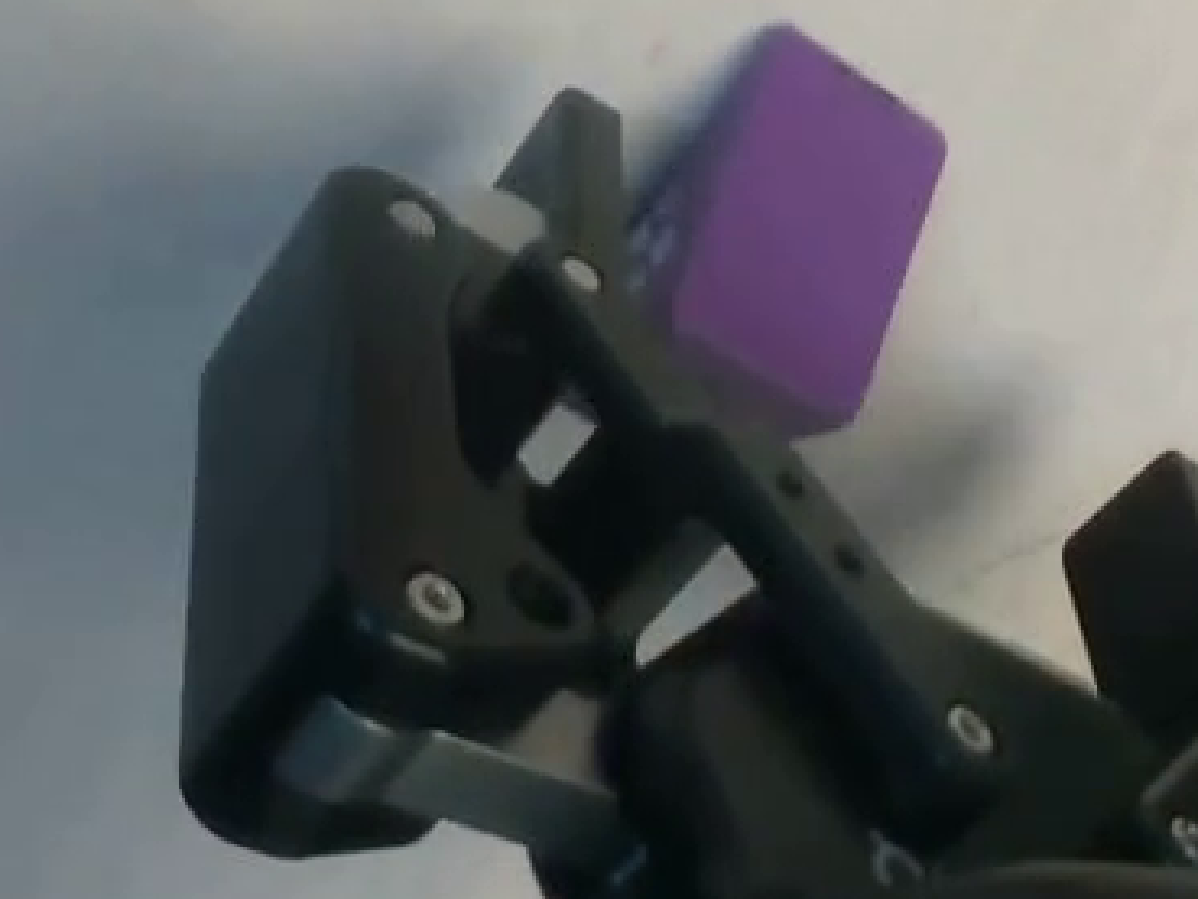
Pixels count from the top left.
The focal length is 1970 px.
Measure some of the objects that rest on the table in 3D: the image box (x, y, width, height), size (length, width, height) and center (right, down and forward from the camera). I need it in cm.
- purple block: [630, 26, 318, 409], [3.4, 2.9, 3.4], [2.4, -2.8, 24.5] cm

